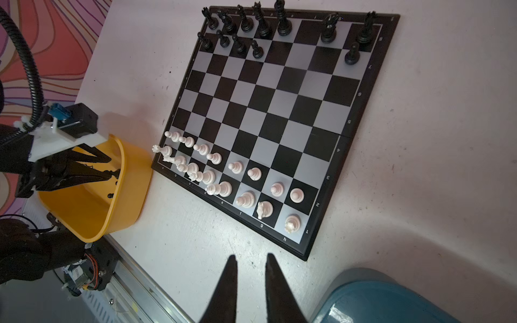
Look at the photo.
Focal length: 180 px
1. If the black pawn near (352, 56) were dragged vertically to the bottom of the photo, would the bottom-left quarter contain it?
No.
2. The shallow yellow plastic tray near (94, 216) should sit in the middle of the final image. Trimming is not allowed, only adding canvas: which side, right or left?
Left.
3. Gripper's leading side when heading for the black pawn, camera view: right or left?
Right.
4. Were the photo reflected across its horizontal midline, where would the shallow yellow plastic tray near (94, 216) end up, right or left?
Left.
